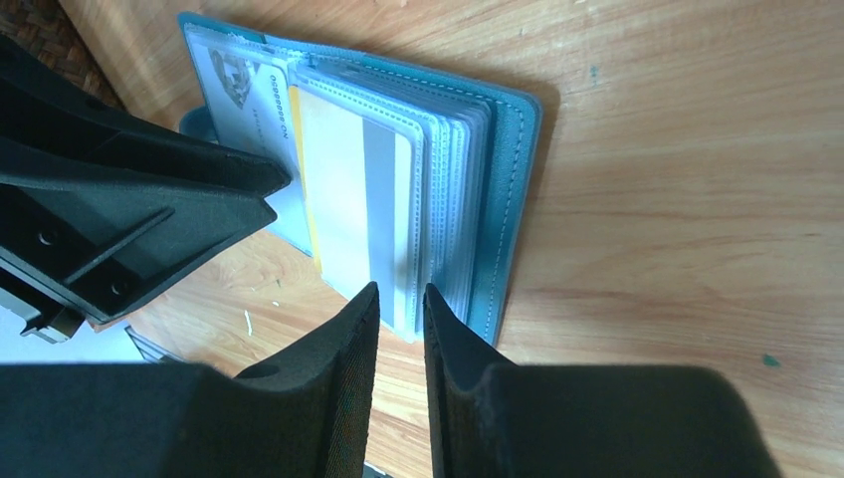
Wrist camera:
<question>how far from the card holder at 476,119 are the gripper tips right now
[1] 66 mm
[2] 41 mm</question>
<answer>[1]</answer>
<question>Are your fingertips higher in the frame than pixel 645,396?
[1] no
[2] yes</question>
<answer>[2]</answer>
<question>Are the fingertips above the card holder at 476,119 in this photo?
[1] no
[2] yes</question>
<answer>[1]</answer>
